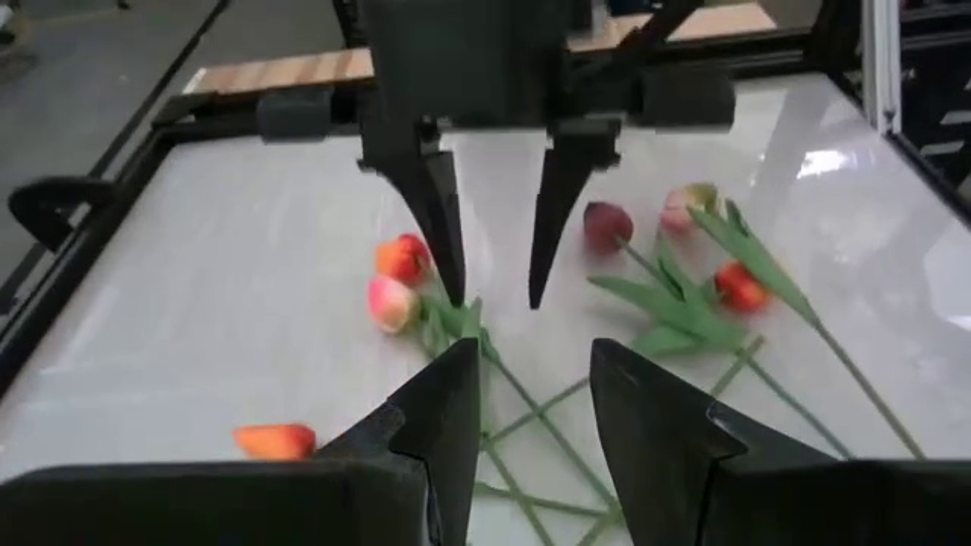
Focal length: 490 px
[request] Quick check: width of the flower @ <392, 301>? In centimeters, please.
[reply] around 3.9 cm
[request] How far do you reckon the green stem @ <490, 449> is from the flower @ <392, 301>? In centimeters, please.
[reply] around 11.9 cm
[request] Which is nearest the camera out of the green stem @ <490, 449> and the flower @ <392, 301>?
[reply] the green stem
